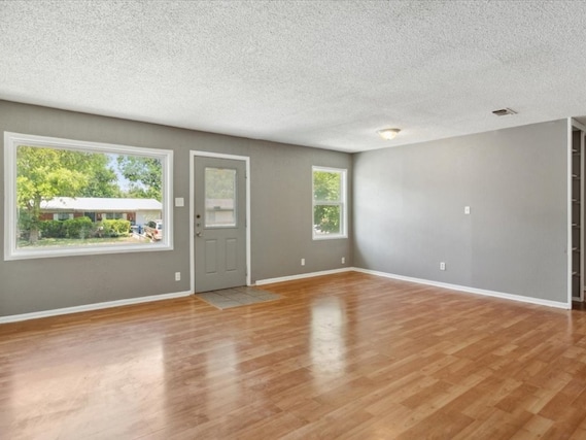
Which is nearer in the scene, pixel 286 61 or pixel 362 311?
pixel 286 61

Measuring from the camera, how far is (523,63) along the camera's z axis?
2922mm

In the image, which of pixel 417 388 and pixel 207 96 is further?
pixel 207 96

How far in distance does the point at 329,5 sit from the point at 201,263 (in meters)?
4.07

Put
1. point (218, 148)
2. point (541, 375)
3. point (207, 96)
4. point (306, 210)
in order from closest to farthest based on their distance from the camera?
point (541, 375) → point (207, 96) → point (218, 148) → point (306, 210)

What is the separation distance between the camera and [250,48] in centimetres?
263

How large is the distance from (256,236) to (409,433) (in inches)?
167

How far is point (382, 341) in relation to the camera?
135 inches

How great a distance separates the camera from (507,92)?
143 inches

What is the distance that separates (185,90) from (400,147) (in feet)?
13.9

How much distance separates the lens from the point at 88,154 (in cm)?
441

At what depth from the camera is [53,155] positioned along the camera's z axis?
4.15m

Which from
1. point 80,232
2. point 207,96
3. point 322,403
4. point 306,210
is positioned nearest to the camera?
point 322,403

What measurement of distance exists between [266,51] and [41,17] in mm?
1444

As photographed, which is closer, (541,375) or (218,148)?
(541,375)

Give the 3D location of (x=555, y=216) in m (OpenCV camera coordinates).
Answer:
(3.39, -0.04, 4.77)

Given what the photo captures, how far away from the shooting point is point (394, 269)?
661 cm

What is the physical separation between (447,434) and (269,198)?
4.58m

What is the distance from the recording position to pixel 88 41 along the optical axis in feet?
8.13

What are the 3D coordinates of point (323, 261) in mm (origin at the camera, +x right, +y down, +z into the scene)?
(585, 792, 6925)

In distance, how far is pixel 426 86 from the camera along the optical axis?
3.44 m

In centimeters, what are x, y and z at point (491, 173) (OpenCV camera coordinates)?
(289, -68, 534)

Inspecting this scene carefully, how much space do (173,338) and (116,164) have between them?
98.6 inches
